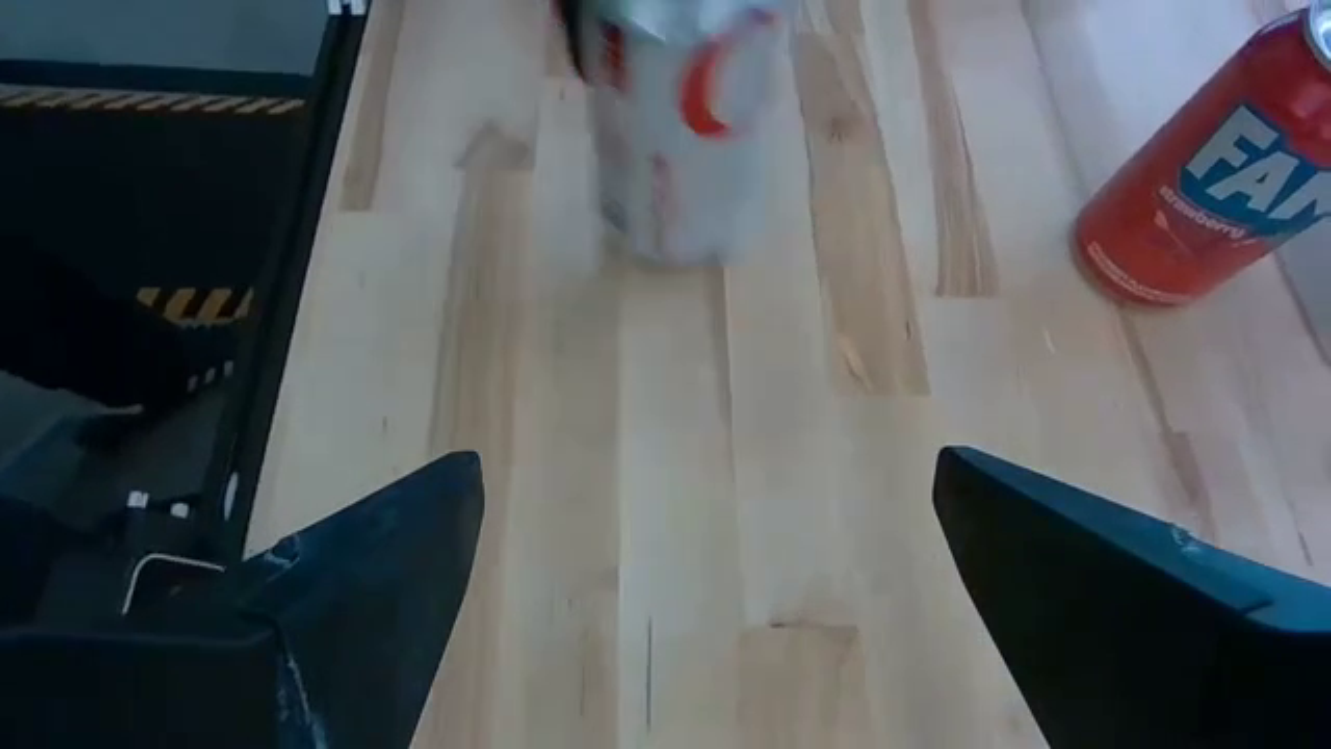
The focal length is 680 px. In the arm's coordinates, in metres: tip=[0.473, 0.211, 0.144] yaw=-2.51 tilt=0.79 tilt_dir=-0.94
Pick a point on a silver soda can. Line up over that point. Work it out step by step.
Silver soda can: at (676, 53)
Where the gripper would land: (686, 599)
Error right in the image ≈ -0.006 m
Error up in the image ≈ 0.148 m
Image right, in the arm's axes = (cos(yaw), sin(yaw)) = (cos(-2.51), sin(-2.51)) = (-0.807, -0.590)
Image up, in the arm's axes = (-sin(yaw), cos(yaw)) = (0.590, -0.807)
Move = error right × image right + error up × image up = -0.006 × (-0.807, -0.590) + 0.148 × (0.590, -0.807) = (0.092, -0.116) m
New position = tip + move = (0.473, 0.211) + (0.092, -0.116) = (0.565, 0.095) m
Distance to move = √(0.092² + (-0.116)²) = 0.148 m
Lined up before moving (within 0.02 m)? 0.148 ≥ 0.02, so no
